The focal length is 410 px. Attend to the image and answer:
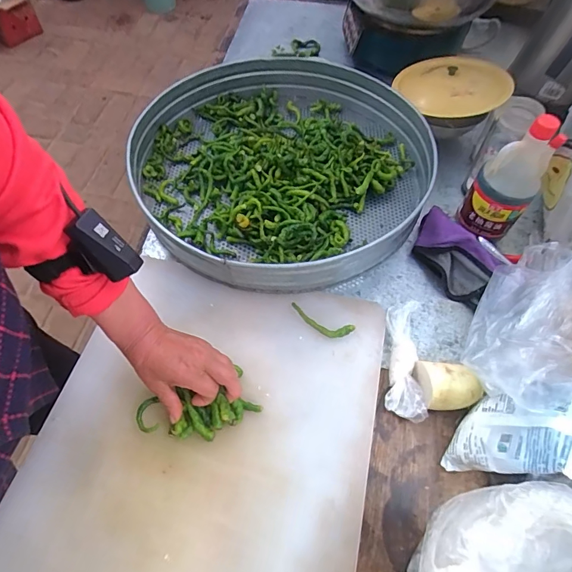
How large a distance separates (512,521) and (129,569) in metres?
0.376

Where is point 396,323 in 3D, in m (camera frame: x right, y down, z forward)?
(0.157, 0.053, 0.576)

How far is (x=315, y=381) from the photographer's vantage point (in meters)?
0.537

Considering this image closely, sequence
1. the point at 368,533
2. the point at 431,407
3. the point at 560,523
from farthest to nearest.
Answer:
the point at 431,407 → the point at 368,533 → the point at 560,523

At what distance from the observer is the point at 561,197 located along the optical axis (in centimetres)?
61.9

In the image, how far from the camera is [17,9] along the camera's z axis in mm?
2016

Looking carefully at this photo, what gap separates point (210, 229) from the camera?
2.193 feet

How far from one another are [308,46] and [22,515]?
1.048m

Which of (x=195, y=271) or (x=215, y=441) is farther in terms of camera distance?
(x=195, y=271)

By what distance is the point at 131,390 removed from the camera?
0.527m

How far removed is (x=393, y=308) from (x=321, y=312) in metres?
0.105

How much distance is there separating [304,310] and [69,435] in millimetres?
340

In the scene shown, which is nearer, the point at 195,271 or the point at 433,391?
the point at 433,391

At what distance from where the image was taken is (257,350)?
0.560m

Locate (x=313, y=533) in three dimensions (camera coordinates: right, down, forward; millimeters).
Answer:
(30, 273, 450)

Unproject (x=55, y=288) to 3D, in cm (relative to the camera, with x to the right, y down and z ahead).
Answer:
(-22.9, 0.3, 40.5)

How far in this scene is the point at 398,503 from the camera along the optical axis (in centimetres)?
47.7

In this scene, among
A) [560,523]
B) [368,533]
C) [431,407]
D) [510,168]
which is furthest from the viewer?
[510,168]

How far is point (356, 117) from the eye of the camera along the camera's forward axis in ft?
2.819

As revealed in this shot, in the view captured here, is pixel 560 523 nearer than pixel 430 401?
Yes

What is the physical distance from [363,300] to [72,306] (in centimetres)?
38.1

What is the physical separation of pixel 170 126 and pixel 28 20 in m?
1.945

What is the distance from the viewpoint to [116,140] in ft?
5.971
